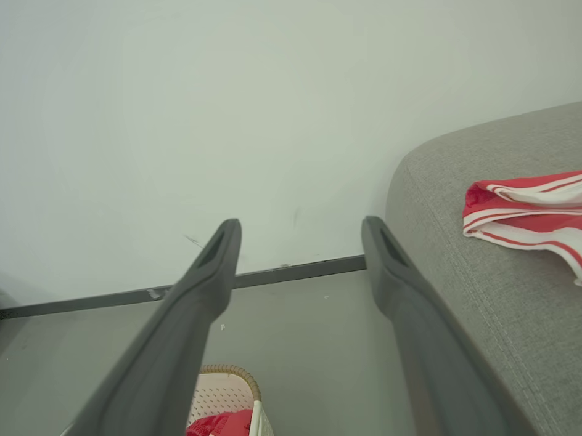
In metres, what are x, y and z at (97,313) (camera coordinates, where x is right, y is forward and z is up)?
(-0.571, 0.883, -0.282)

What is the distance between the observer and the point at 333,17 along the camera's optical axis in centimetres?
43.4

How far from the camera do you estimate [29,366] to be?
777mm

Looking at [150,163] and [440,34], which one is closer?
[440,34]

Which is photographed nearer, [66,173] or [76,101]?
[76,101]

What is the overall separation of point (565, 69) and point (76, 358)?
116.9 cm

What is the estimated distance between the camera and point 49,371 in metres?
0.745

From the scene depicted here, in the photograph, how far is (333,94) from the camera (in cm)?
50.0

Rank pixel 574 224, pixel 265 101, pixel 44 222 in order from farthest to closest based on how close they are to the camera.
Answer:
pixel 44 222 > pixel 265 101 > pixel 574 224

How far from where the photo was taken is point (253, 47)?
0.467 m

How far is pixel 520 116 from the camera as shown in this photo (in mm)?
423

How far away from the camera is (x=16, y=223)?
73.2 cm

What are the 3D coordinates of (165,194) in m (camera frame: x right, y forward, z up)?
(-0.268, 0.649, 0.051)

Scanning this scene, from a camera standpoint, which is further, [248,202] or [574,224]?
[248,202]

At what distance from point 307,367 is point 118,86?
0.619 m

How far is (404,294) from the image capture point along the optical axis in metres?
0.076

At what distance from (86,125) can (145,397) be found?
66.1cm

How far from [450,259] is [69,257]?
2.934ft

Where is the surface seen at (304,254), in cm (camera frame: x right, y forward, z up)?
(3.4, 72.5, -8.7)

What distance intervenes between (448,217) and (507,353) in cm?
14.4

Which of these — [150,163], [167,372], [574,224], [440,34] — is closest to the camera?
[167,372]

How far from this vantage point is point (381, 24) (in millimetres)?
434

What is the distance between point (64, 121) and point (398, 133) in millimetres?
622
